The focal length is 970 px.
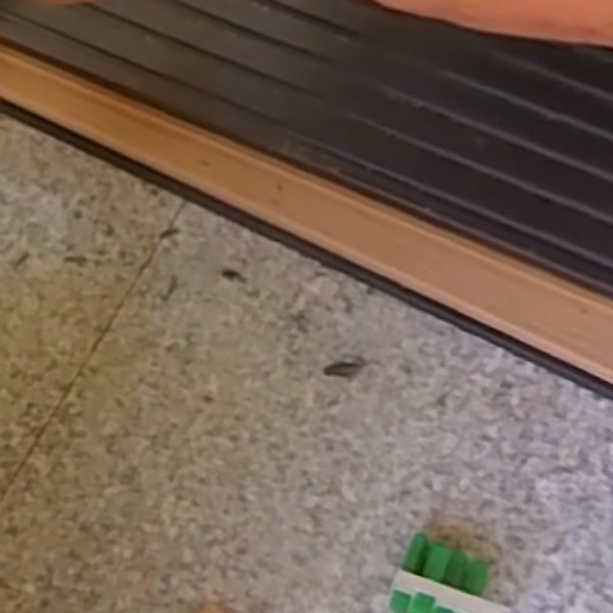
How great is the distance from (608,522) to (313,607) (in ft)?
0.400

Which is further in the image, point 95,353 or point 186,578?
point 95,353

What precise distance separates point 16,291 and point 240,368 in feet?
0.341

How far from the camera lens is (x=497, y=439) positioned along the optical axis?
397 mm

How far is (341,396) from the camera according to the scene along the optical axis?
0.406 meters

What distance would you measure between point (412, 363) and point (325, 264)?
59 mm

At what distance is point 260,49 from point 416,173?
88 mm

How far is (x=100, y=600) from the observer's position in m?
0.367

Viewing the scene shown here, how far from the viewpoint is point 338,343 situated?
1.364 feet

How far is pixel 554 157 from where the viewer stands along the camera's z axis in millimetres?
394

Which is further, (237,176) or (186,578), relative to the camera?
(237,176)

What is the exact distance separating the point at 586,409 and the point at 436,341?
0.223 feet

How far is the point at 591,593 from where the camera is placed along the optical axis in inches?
14.65

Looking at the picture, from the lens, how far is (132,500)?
1.267 ft

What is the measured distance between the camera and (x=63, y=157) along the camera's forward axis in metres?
0.455

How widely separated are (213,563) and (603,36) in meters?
0.236

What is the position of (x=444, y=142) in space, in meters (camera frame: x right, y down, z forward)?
(0.055, -0.065, 0.389)

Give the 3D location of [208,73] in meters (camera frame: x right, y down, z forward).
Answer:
(-0.041, -0.097, 0.410)

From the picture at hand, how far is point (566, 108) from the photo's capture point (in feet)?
1.335

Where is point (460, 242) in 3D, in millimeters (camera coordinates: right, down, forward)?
(62, -26, 394)
